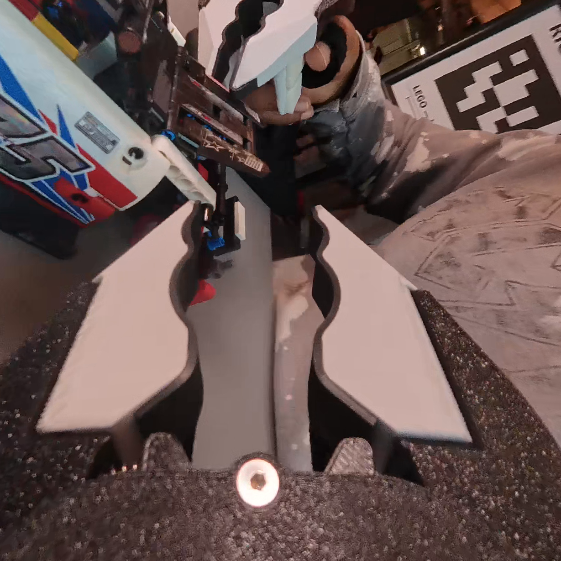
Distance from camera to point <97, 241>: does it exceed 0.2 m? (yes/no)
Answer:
no
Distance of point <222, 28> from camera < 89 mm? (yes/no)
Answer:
no
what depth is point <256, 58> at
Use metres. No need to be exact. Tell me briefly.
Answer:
The depth of point <256, 58> is 0.16 m.
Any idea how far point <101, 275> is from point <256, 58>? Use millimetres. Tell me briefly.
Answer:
The actual distance between point <101, 275> and point <256, 58> is close to 131 mm.
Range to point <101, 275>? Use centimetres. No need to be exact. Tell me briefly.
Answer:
The estimated depth of point <101, 275> from the camera is 9 cm.
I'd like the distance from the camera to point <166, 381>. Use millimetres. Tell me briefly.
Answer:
Seen from the camera, point <166, 381> lies at a depth of 70 mm.
